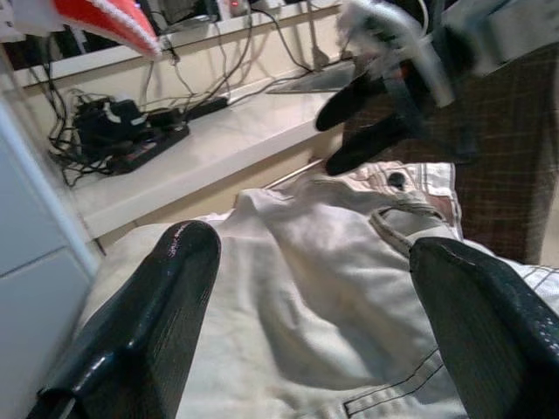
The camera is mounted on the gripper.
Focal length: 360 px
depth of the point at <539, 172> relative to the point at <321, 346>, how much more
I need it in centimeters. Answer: Around 22.5 cm.
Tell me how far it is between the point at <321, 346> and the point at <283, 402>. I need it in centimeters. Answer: Around 4.0 cm.
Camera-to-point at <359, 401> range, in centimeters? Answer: Around 19.3 cm.
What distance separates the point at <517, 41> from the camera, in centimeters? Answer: Around 23.1 cm.
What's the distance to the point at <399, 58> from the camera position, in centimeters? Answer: Around 23.2 cm.
